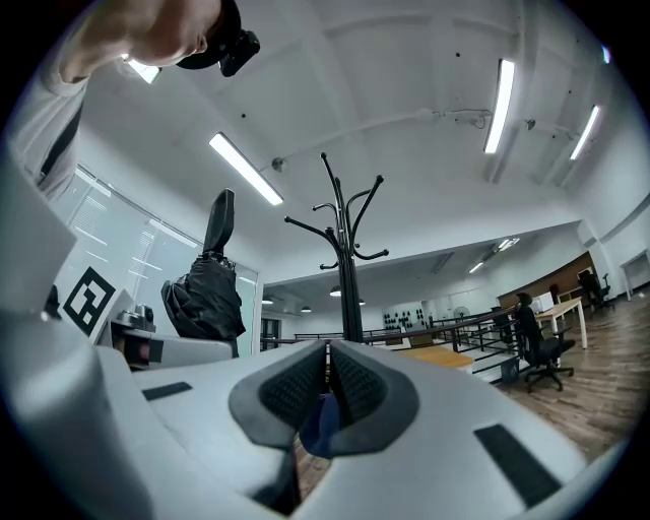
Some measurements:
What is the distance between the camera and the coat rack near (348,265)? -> Around 45 cm
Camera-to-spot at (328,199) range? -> Around 318 cm
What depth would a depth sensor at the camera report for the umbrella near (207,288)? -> Around 14 cm
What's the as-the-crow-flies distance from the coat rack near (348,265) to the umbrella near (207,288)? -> Around 37 cm
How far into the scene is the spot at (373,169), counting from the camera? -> Around 257 cm
